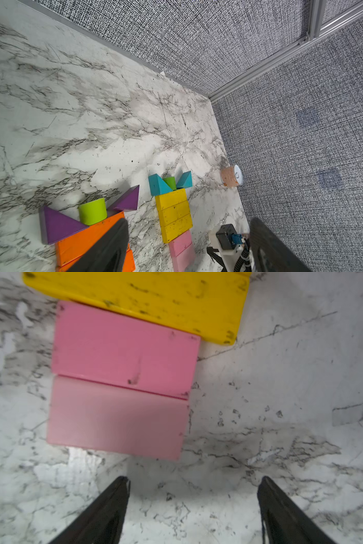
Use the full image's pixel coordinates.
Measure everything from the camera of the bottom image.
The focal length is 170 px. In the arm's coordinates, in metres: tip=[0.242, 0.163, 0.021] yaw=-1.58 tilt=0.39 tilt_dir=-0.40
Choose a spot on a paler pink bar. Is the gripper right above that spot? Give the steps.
Paler pink bar: pixel (116, 420)
Where the gripper would land: (193, 478)
Gap right in the image ≈ -0.038 m
Gap up in the image ≈ 0.039 m
Image right, in the arm's axes = (cos(yaw), sin(yaw)) = (cos(-1.58), sin(-1.58)) = (-0.009, -1.000)
Image up, in the arm's axes = (-sin(yaw), cos(yaw)) = (1.000, -0.009)
Move = gap right * image right + gap up * image up = -0.038 * (-0.009, -1.000) + 0.039 * (1.000, -0.009) = (0.039, 0.038) m
Goal = tip + move = (0.242, 0.163) + (0.039, 0.038) = (0.281, 0.201) m
Distance to move = sqrt(0.039^2 + 0.038^2) = 0.054 m
Lined up (within 0.02 m)? 0.054 >= 0.02, so no
